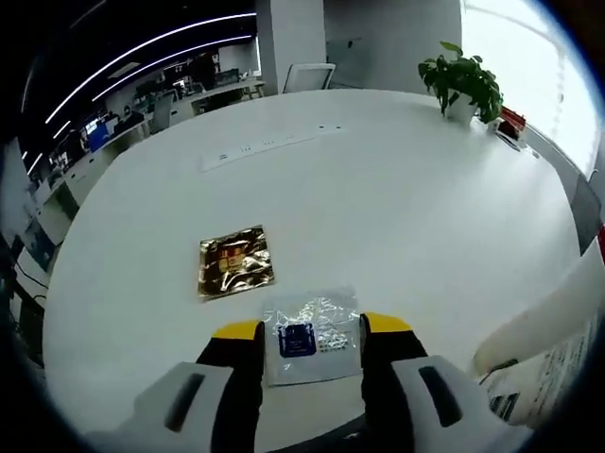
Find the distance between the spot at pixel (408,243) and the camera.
16.2 centimetres
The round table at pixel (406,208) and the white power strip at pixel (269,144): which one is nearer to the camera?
the round table
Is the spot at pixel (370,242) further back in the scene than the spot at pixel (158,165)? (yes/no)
no
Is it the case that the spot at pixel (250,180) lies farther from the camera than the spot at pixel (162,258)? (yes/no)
yes
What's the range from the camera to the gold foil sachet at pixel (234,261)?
15.8 centimetres
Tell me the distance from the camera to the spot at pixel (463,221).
17.6 centimetres
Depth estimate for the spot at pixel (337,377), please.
9.5 centimetres
